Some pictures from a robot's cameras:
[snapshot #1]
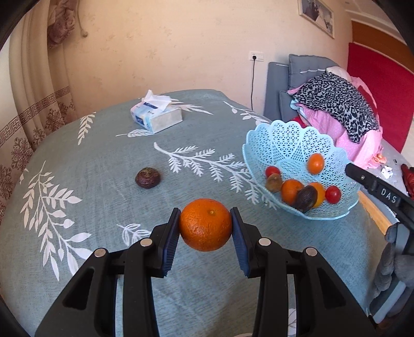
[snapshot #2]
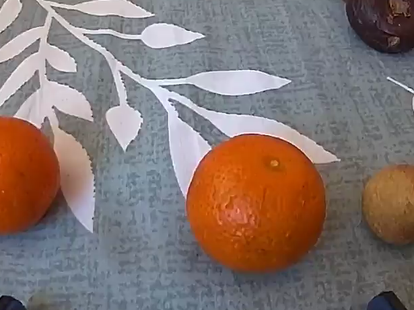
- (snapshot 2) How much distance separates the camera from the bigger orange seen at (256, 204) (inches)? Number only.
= 4.0
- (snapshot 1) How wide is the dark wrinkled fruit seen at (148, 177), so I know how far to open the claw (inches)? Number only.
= 1.5
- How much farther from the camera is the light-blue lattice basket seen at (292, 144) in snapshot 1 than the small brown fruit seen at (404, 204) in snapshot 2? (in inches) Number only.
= 7.0
